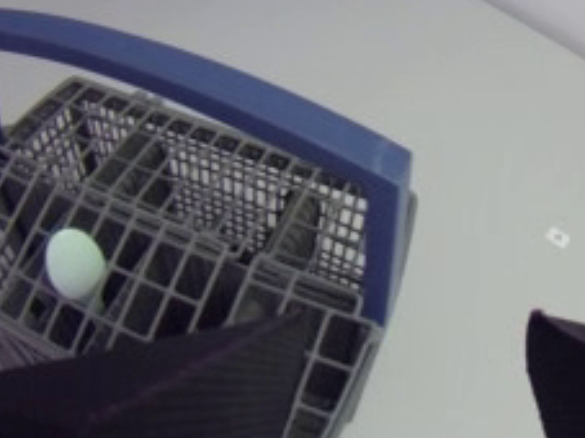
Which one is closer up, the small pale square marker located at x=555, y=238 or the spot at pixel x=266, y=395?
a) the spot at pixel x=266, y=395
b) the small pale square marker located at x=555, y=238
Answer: a
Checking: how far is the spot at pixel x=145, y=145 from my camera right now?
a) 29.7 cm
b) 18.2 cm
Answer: a
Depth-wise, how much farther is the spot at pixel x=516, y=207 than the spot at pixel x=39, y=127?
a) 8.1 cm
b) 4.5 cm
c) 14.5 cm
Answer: c
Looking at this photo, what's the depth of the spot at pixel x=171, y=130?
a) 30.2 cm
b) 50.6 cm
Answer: a
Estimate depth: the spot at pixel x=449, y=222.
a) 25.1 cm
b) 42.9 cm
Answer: b
